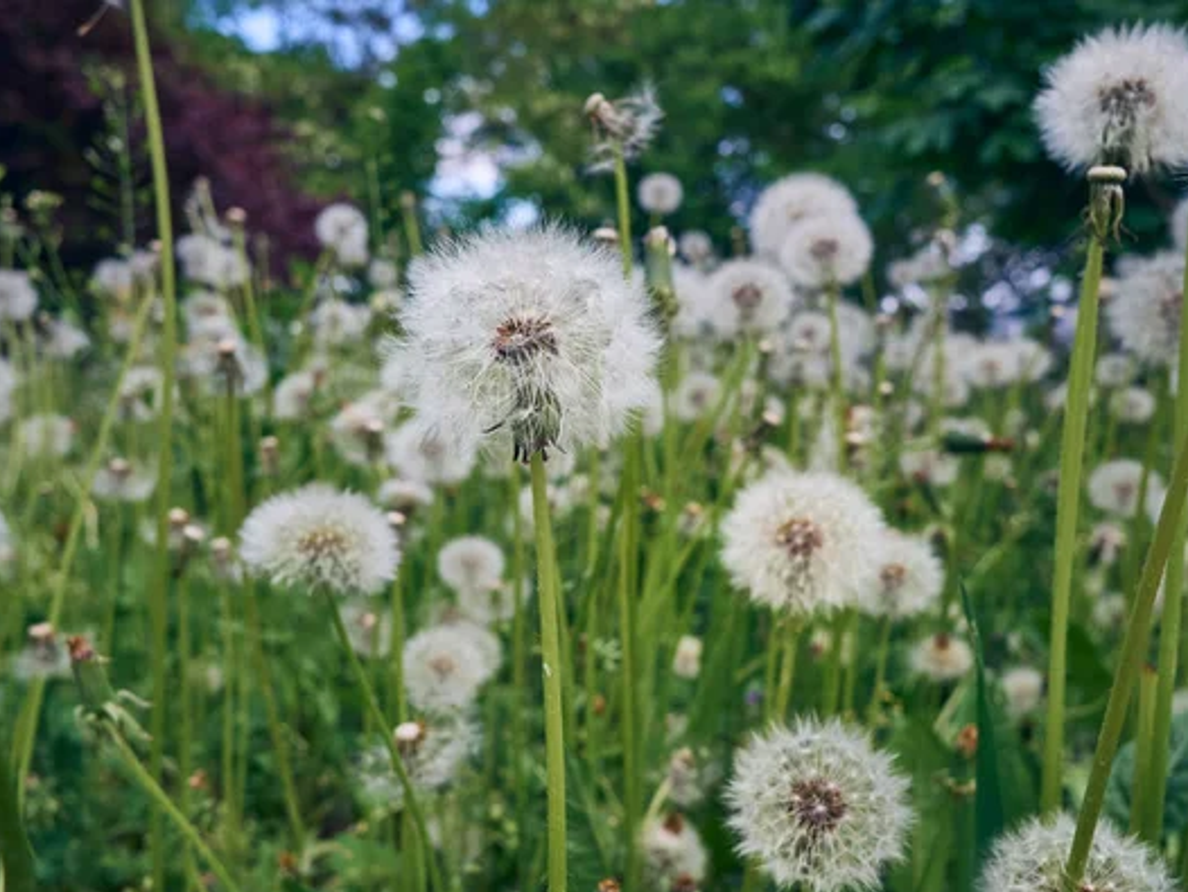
For this photo, is the green leaf at (x=1175, y=766) or the green stem at (x=1157, y=556) closer to the camera? Use a full sentence. Depth-wise, of the green leaf at (x=1175, y=766) and the green stem at (x=1157, y=556), the nearer is the green stem.
Is the dandelion seed at (x=527, y=342) out past 57 cm from the camera? No
So how far is the dandelion seed at (x=527, y=342) from the green stem at (x=1157, y=556)? Use cm. A rough figure will do. Use a full sentence. From the dandelion seed at (x=527, y=342) to the green stem at (x=1157, y=556) it is 12 cm.
Taking depth into account, what's the distance between the green leaf at (x=1175, y=766) and the tall stalk at (x=1071, y=479)? Use cm. A rough figure will do. Use a full sentence. The green leaf at (x=1175, y=766) and the tall stalk at (x=1071, y=479) are 14 cm apart.
